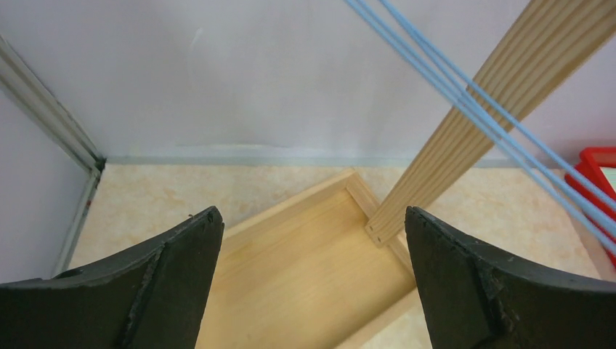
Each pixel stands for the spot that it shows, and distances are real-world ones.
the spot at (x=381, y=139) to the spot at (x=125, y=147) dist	49.1 centimeters
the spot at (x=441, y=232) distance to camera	10.9 centimeters
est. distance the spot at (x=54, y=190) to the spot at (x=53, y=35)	25.0 centimeters
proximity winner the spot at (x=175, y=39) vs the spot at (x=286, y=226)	the spot at (x=175, y=39)
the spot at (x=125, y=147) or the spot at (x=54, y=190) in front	the spot at (x=54, y=190)
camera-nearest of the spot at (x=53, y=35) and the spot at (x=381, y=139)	the spot at (x=53, y=35)
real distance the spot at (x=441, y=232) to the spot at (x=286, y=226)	44.4 centimeters
